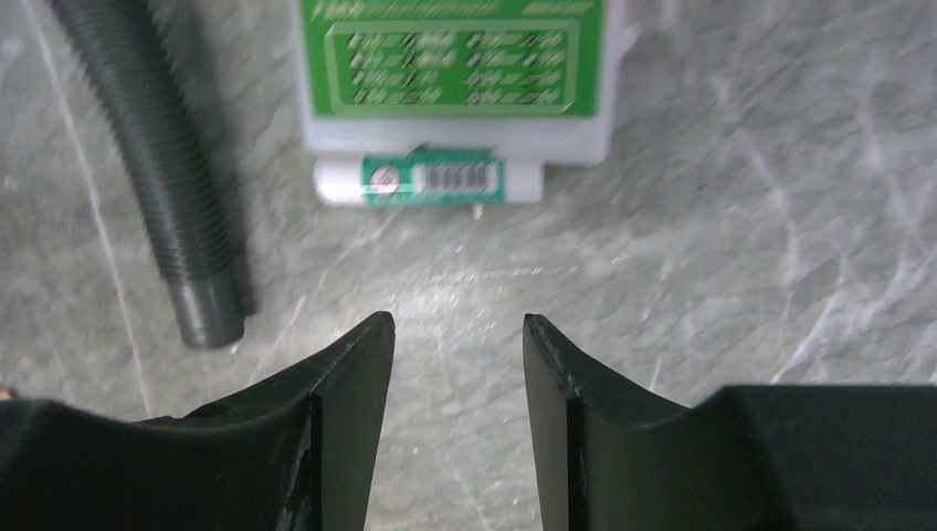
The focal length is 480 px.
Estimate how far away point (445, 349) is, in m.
0.21
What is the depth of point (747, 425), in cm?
3.3
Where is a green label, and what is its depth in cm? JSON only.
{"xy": [411, 58], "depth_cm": 12.1}
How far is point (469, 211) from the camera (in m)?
0.18
